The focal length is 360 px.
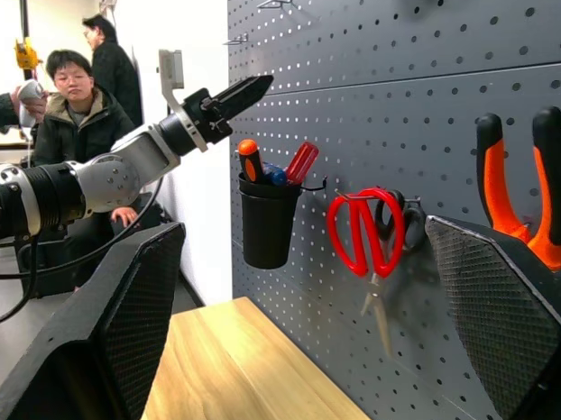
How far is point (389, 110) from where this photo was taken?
13.88 inches

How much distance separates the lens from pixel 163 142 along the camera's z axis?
391 mm

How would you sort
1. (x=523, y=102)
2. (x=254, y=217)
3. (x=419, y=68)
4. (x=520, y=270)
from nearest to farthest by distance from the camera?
(x=520, y=270)
(x=523, y=102)
(x=419, y=68)
(x=254, y=217)

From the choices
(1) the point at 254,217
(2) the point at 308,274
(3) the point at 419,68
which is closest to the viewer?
(3) the point at 419,68

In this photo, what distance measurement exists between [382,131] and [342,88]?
0.267ft

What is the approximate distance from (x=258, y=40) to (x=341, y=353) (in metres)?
0.49

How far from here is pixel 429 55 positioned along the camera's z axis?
30.7cm

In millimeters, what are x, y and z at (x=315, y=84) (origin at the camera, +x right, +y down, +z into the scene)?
(44, -161, 452)

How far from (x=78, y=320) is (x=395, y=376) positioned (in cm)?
40.8

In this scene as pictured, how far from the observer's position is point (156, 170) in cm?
39.2

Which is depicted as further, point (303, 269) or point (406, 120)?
point (303, 269)

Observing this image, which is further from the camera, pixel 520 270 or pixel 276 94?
pixel 276 94

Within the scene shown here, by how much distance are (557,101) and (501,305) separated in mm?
227

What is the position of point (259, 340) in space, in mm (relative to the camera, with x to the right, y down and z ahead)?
(-35, 217, 591)

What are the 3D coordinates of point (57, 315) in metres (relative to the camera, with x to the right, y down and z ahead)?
(-0.039, 0.019, 0.061)

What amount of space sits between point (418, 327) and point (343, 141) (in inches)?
8.59

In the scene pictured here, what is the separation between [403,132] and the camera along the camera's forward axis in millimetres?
340

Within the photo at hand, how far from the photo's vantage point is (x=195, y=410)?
17.45 inches

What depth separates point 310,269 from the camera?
52.0cm

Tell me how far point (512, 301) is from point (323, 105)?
0.40 m

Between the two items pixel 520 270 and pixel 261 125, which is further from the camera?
pixel 261 125

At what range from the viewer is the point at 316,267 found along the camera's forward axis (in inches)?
19.96

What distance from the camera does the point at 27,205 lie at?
29.6 cm
